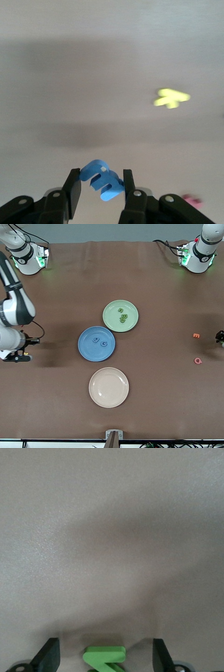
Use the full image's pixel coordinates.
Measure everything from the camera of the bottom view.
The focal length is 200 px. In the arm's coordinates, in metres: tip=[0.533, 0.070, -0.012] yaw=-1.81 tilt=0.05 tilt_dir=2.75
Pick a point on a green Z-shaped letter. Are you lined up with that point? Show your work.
Green Z-shaped letter: at (105, 666)
Spot straight below the gripper: (105, 653)
Offset right in the image: about 0.001 m
Offset up in the image: about -0.004 m
Image right, in the arm's axes = (cos(yaw), sin(yaw)) = (cos(-1.81), sin(-1.81)) = (-0.237, -0.972)
Image up, in the arm's axes = (-sin(yaw), cos(yaw)) = (0.972, -0.237)
Move = offset right * image right + offset up * image up = 0.001 * (-0.237, -0.972) + (-0.004) * (0.972, -0.237) = (-0.004, 0.000) m
Goal = tip + move = (0.533, 0.070) + (-0.004, 0.000) = (0.529, 0.070) m
Length of the move = sqrt((-0.004)^2 + 0.000^2) = 0.004 m
Lined up (within 0.02 m)? 0.004 < 0.02, so yes
